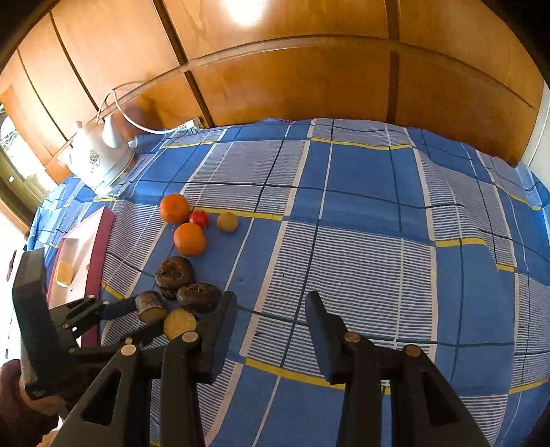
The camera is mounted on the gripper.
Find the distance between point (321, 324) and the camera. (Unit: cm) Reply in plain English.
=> The distance between the lens and point (321, 324) is 8.8 centimeters.
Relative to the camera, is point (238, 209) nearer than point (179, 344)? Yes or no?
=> No
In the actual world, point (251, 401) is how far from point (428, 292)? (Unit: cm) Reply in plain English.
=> Point (428, 292) lies at a distance from point (251, 401) of about 19.1 centimeters.
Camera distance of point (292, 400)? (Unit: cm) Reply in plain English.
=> Point (292, 400) is at a depth of 13.9 centimeters.
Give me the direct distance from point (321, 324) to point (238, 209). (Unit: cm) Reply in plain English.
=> Between point (321, 324) and point (238, 209), the distance is 19.7 centimeters.
